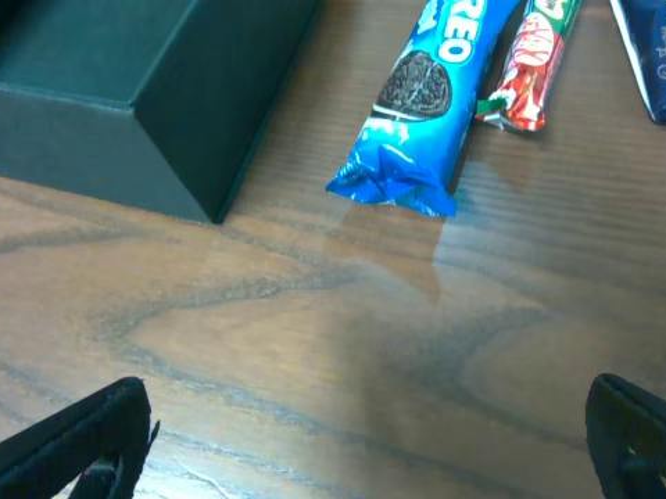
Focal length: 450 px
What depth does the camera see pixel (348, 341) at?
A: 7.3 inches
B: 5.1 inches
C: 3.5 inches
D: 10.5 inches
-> A: 7.3 inches
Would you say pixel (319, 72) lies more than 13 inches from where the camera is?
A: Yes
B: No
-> B: No
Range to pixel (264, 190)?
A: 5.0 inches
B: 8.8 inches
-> B: 8.8 inches
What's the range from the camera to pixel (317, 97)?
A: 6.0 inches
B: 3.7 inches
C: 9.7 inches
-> C: 9.7 inches
